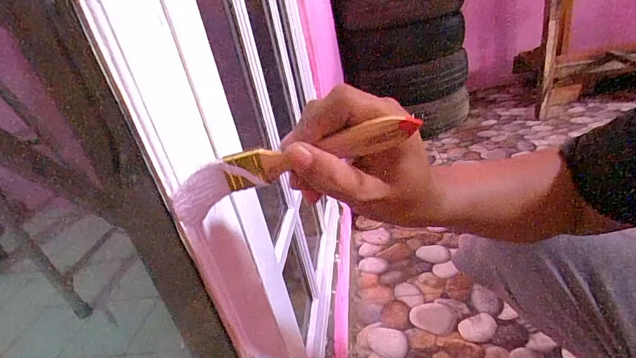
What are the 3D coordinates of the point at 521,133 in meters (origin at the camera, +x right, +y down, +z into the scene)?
(0.913, -0.204, 1.644)

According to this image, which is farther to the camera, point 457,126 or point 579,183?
point 457,126

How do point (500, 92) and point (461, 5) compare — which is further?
point (500, 92)

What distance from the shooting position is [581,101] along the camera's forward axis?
1748 millimetres

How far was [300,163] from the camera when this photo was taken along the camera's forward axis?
0.692 feet

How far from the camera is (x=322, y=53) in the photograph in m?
1.317

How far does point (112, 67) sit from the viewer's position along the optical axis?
20.6 centimetres

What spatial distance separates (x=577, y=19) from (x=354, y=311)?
1725mm

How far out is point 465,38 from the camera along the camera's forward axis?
72.62 inches

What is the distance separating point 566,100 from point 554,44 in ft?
0.917

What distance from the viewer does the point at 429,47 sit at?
1835 millimetres

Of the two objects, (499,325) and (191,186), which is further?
(499,325)

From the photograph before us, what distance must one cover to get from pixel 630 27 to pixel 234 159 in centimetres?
225.2

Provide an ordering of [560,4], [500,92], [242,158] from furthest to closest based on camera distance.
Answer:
[500,92], [560,4], [242,158]

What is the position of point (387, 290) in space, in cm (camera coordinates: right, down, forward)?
(17.9, 28.7, 94.1)

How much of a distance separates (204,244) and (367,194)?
126 millimetres

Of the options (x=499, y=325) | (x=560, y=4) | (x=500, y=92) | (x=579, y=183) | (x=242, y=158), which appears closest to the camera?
(x=242, y=158)

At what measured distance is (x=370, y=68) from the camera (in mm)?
1771

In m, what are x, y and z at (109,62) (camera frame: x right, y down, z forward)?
(-0.116, -0.065, 0.204)

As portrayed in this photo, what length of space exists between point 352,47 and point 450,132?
0.617 metres

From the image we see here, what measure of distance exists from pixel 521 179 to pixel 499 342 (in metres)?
0.578

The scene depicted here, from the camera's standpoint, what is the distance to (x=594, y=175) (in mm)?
352

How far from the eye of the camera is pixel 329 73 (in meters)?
1.395
